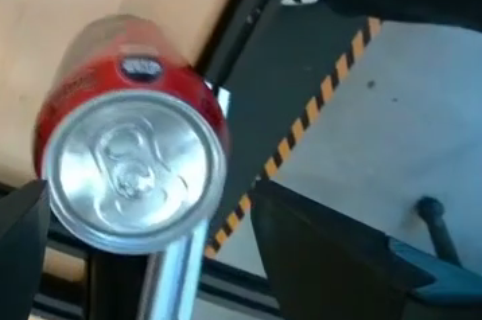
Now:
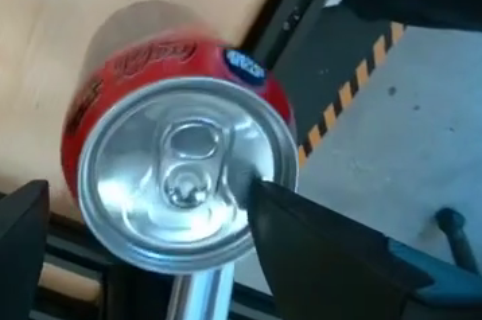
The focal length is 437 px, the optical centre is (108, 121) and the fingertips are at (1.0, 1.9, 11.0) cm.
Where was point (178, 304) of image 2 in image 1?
[152, 278]
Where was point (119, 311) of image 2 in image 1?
[101, 286]
